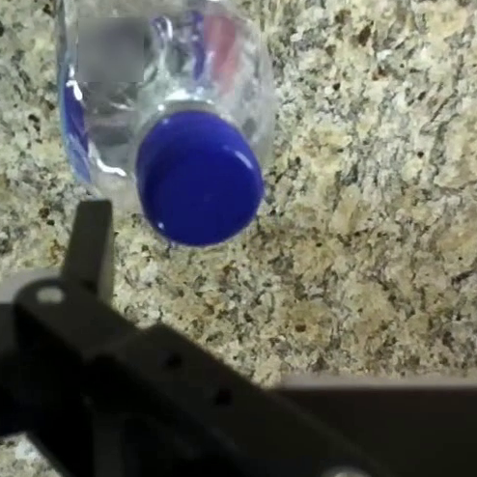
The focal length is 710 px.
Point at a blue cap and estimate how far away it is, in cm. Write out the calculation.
Location: (201, 180)
Endpoints: (185, 110), (212, 244)
Apparent span = √((212 − 185)² + (244 − 110)²) = 137 px
True span ≈ 3.4 cm
Distance from the camera = focal length × true span / apparent span = 710 × 3.4 / 137 = 17.6 cm
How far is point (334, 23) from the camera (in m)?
0.346
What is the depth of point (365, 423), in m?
0.089
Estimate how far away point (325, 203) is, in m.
0.389
